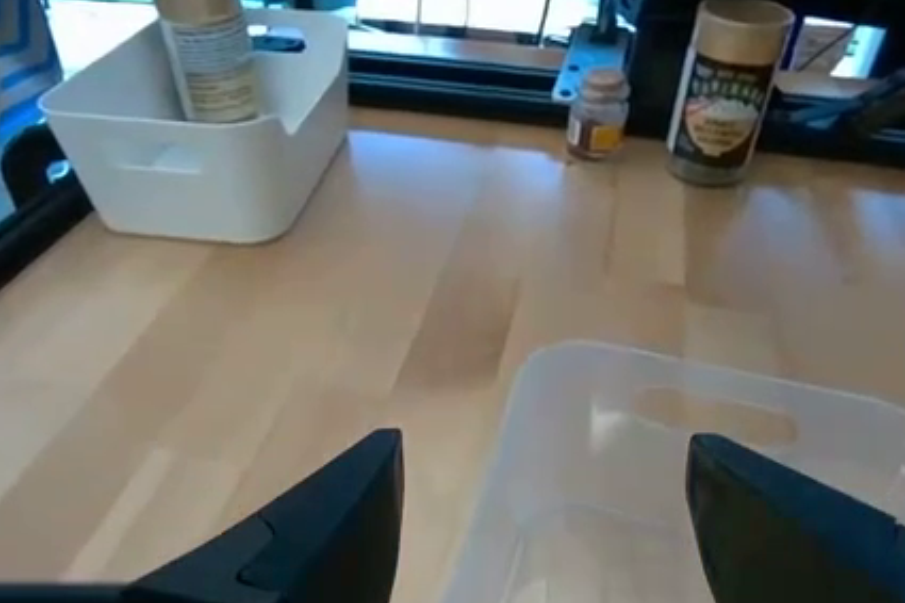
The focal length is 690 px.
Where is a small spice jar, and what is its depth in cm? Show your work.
Location: (599, 111)
Opposite edges: (592, 159), (604, 68)
Size in the image = sqrt((604 - 592)^2 + (159 - 68)^2) = 92 px
True size: about 6.3 cm
Depth = focal length * true size / size in the image = 690 * 6.3 / 92 = 47.2 cm
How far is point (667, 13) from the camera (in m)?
0.493
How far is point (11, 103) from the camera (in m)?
2.507
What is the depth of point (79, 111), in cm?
41.1
